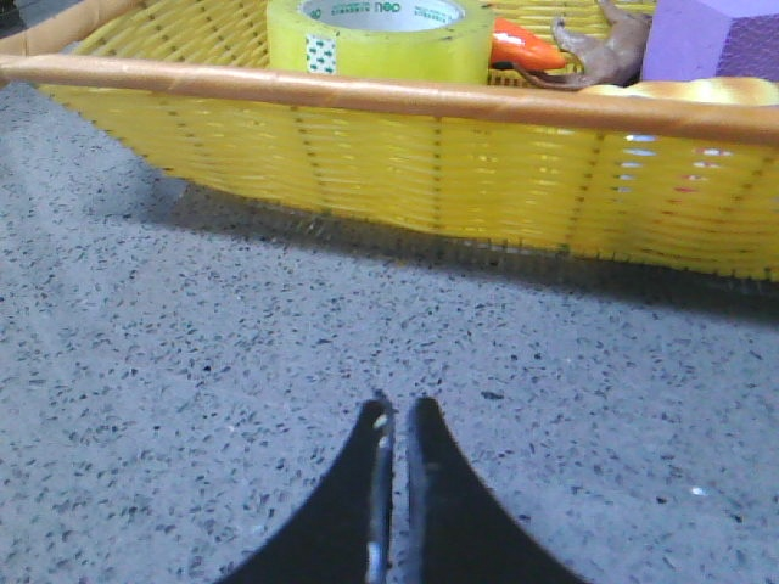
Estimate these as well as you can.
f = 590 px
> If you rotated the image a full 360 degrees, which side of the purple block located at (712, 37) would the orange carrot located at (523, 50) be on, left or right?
left
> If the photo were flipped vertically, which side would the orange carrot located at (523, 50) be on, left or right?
right
